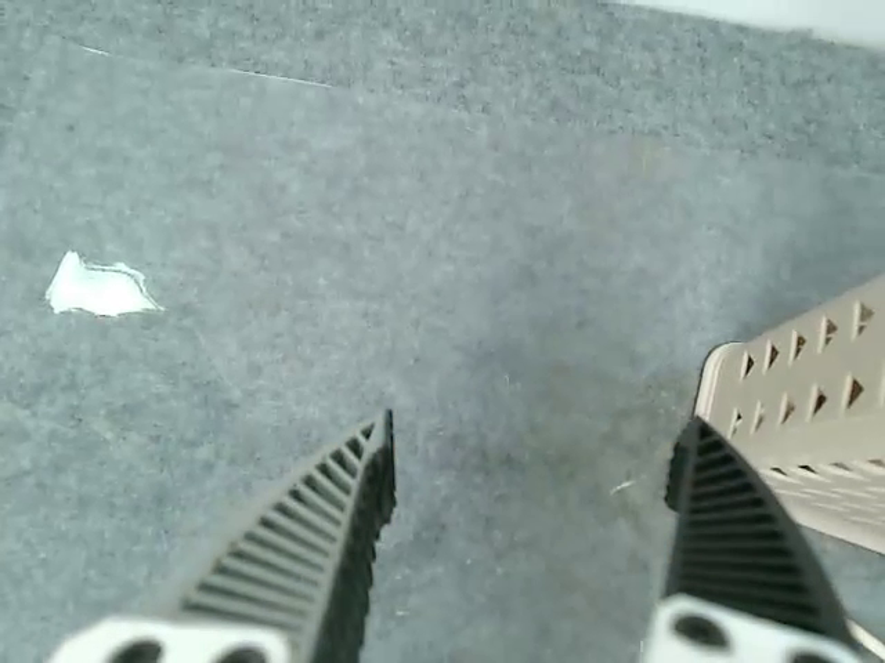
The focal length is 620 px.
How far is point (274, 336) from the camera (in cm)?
27.7
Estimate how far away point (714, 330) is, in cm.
30.6
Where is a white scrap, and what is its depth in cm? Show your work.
Pixel: (97, 286)
Endpoints: (51, 281), (146, 287)
Size in the image = √((146 - 51)² + (287 - 281)²) = 95 px
Actual size ≈ 4.0 cm
Distance = focal length × actual size / size in the image = 620 × 4.0 / 95 = 26.1 cm
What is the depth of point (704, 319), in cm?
30.7
